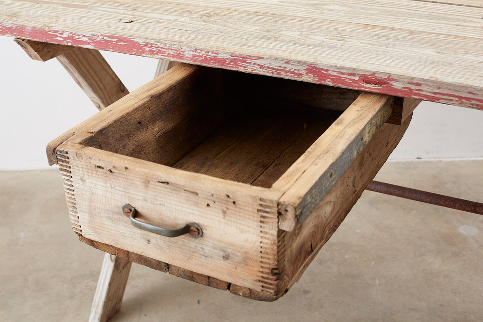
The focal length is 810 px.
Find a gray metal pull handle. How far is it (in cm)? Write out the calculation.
Location: (159, 229)
Opposite edges: (122, 211), (201, 235)
Span in the image = √((201 − 122)² + (235 − 211)²) = 83 px
Physical span ≈ 12.1 cm
Distance = focal length × physical span ÷ span in the image = 810 × 12.1 ÷ 83 = 118.1 cm
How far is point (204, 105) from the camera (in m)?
1.605
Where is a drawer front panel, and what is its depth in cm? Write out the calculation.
Location: (173, 209)
Opposite edges: (71, 183), (276, 254)
Span in the image = √((276 − 71)² + (254 − 183)²) = 217 px
Physical span ≈ 31.8 cm
Distance = focal length × physical span ÷ span in the image = 810 × 31.8 ÷ 217 = 118.7 cm
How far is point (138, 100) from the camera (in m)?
1.377
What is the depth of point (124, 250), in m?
1.285
